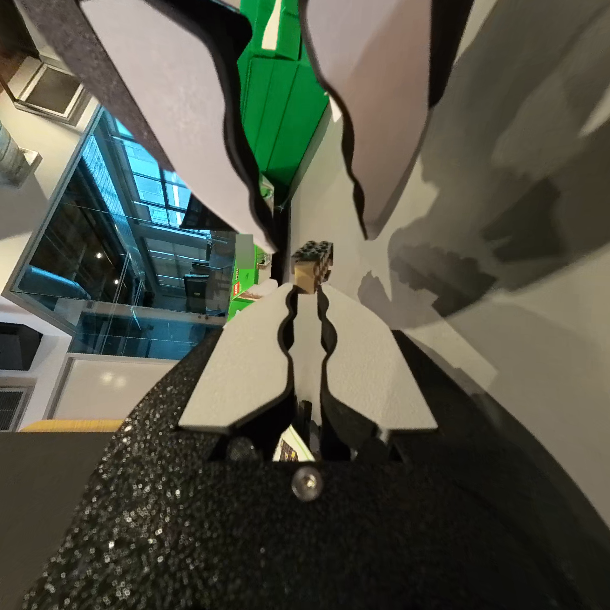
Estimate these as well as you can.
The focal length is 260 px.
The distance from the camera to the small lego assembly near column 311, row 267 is 0.13m.
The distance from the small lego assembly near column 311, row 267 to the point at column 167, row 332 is 4.19m.
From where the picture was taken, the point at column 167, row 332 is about 3.77m away.
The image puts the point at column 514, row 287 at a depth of 0.09m.
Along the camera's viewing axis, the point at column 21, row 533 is 0.35m out.
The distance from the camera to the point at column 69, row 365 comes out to 3.15m.
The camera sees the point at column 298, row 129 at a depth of 0.37m.
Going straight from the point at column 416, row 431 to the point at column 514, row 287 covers 0.07m.
